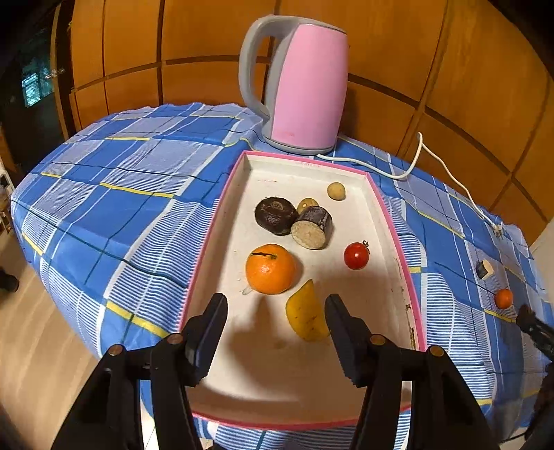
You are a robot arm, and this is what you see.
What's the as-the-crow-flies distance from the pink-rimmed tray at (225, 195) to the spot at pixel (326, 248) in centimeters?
11.8
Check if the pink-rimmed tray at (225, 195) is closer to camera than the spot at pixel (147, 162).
Yep
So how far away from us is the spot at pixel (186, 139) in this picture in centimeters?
34.7
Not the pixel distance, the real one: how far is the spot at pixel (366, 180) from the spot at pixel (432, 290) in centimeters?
17.4
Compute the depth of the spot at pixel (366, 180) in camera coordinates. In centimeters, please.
27.7
